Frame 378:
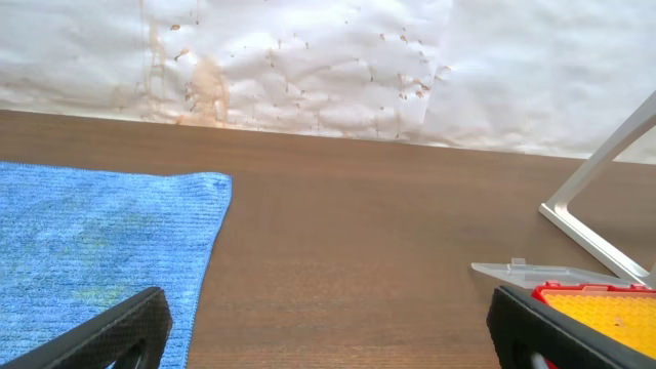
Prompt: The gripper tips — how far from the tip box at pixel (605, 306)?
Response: The tip box at pixel (605, 306) is located 278mm from the end effector's fingertips.

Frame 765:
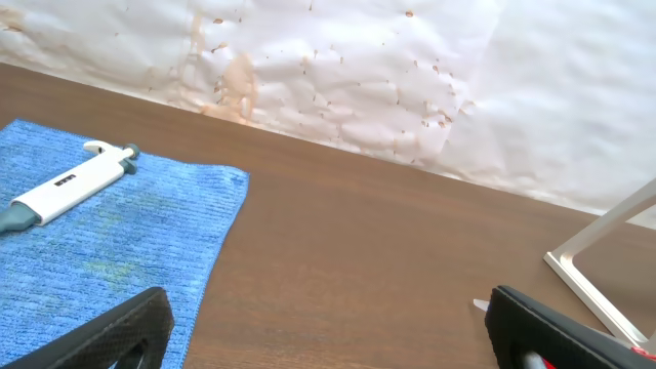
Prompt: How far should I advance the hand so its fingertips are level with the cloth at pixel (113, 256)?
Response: The forward offset of the cloth at pixel (113, 256) from the gripper's fingertips along the gripper's axis is 146mm.

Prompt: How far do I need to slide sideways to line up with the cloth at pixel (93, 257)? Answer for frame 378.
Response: I need to move sideways to line up with the cloth at pixel (93, 257), and the move is 221mm left.

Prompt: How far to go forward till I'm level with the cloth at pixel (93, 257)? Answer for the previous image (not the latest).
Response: Counting only the direction the gripper points, the cloth at pixel (93, 257) is ahead of the jaw tips by 158mm.

